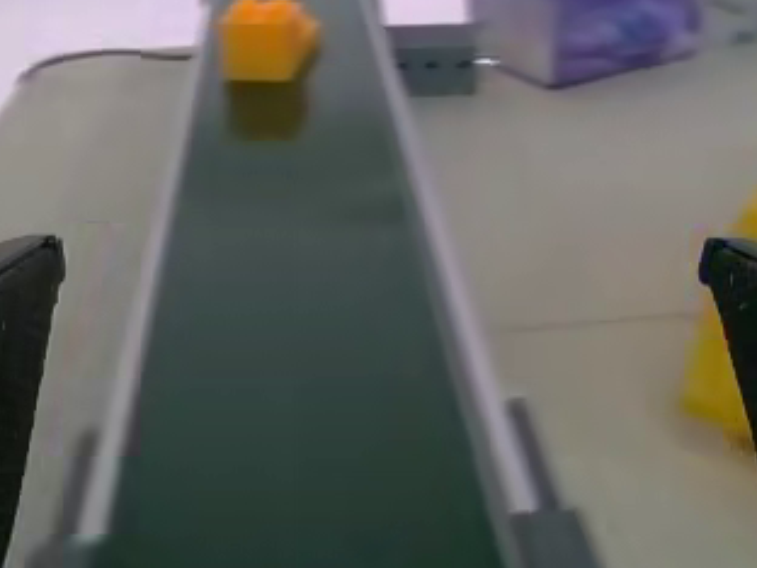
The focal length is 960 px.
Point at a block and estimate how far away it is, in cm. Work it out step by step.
Location: (265, 32)
Endpoints: (222, 38), (316, 38)
Apparent size = 316 - 222 = 94 px
Actual size: about 4.6 cm
Distance from the camera = focal length * actual size / apparent size = 960 * 4.6 / 94 = 47.0 cm
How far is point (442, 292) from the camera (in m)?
0.264
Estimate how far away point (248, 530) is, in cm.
18.8
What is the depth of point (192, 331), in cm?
25.5
